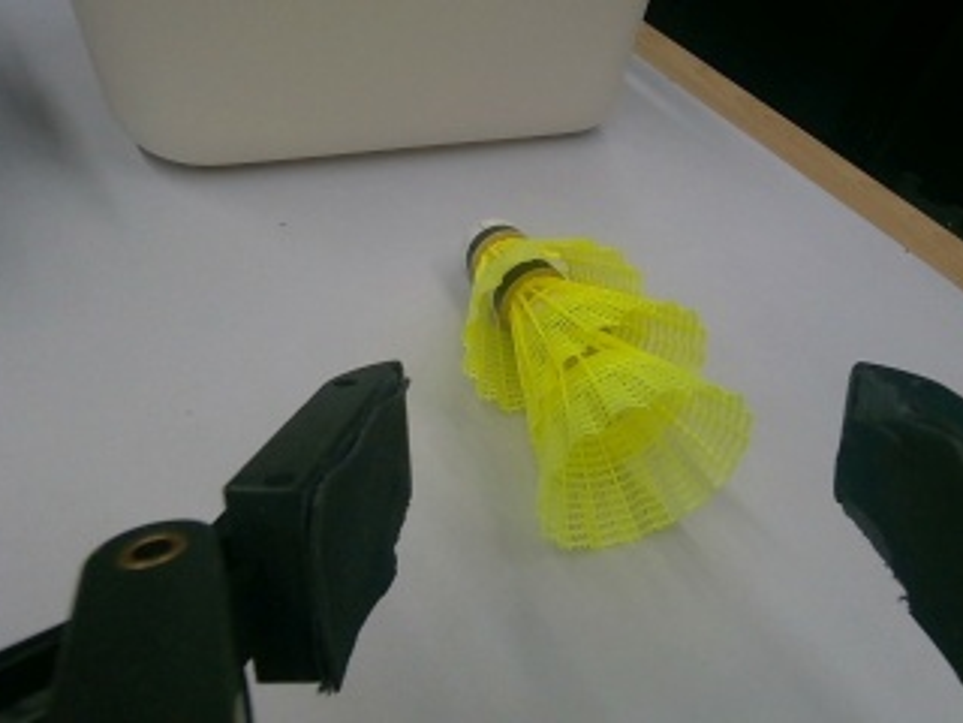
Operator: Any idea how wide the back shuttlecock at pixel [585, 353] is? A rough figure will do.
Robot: 3in
